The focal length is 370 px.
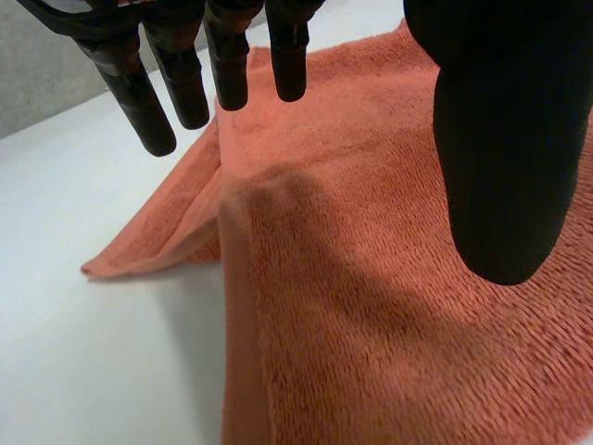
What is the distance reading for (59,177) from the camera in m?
0.36

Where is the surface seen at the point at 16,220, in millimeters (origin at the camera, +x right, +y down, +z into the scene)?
(-242, -5, 310)

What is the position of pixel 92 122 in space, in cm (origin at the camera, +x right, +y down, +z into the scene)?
(-28.3, -14.2, 49.8)

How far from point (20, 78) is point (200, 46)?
0.979 ft

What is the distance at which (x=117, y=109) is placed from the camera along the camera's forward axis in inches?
20.15

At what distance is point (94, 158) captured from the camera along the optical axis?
0.38m

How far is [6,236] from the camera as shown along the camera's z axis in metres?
0.29

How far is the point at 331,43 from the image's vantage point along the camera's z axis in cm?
47.1

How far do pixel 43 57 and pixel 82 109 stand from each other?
98 mm

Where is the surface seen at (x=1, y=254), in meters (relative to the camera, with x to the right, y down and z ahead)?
(-0.220, 0.022, 0.268)

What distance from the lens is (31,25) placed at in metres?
0.55

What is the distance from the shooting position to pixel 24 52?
55.8 centimetres

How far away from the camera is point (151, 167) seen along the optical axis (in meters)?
0.32

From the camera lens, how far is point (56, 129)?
0.53 metres
